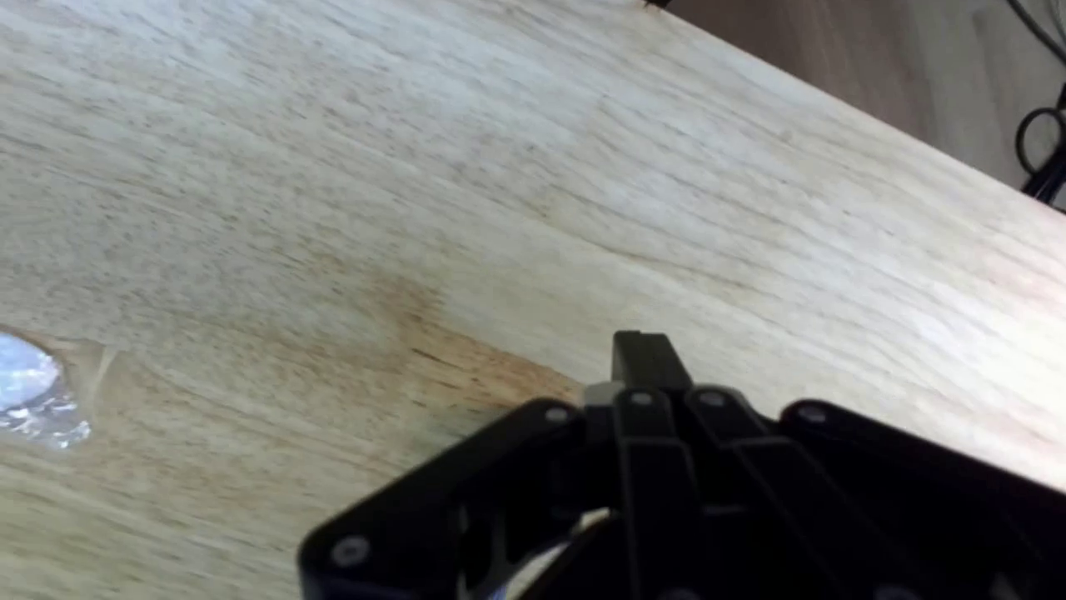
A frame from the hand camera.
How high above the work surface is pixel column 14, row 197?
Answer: about 0.0 centimeters
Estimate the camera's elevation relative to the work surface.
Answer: about 22.8 centimeters
